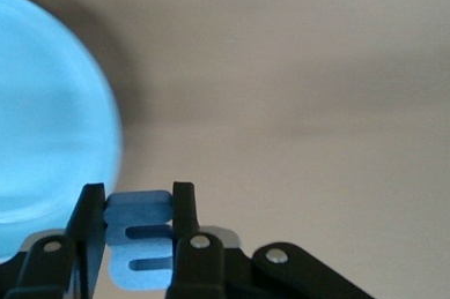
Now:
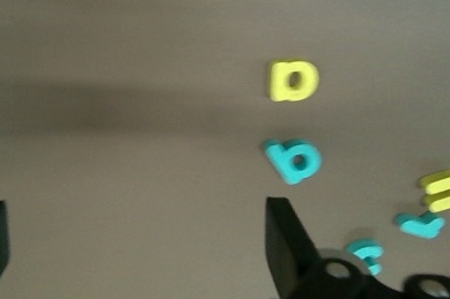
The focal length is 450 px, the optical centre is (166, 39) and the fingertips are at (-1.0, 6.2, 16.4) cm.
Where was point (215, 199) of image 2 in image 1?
[424, 181]
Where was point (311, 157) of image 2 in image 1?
out of view
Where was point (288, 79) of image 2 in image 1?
out of view
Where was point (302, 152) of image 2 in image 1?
out of view
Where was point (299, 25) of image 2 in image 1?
out of view
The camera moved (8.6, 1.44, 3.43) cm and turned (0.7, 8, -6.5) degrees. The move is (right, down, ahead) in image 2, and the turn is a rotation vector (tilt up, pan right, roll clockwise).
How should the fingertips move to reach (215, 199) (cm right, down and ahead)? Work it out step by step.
Match in image 1: (424, 181)
Lens distortion: small
Without the rotation = (424, 181) rotated by (-0.7, -8, 6.5) degrees = (331, 201)
Shift in x = 331 - 215 = 116 px
Pixels from centre = 331 - 166 = 165 px
Depth = (focal length · move right - pixels from centre · move ahead) / shift = (450 · 8.6 - 165 · 3.43) / 116 = (3870 - 565.95) / 116 = 3304.05 / 116 = 28.5 cm
Right of the camera = (x - centre x) · depth / focal length = (215 - 166) · 28.5 / 450 = 3.1 cm
Down from the camera = (y - centre y) · depth / focal length = (199 - 39) · 28.5 / 450 = 10.1 cm
From the fingertips = (right, down, depth) - fingertips = (3.1, 10.1, 28.5) - (-1.0, 6.2, 16.4) = (4.1, 3.9, 12.1) cm
Would closing now pinch that exact spot? no
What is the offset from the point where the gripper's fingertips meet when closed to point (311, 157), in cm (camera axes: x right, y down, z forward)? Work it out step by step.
Match in image 1: out of view, so can't triangulate
Estimated depth ≈ 26.9 cm
Right of the camera = (x - centre x) · depth / focal length = (311 - 166) · 26.9 / 450 = 8.7 cm
Down from the camera = (y - centre y) · depth / focal length = (157 - 39) · 26.9 / 450 = 7.1 cm
From the fingertips = (right, down, depth) - fingertips = (8.7, 7.1, 26.9) - (-1.0, 6.2, 16.4) = (9.7, 0.9, 10.5) cm
Would closing now pinch that exact spot? no
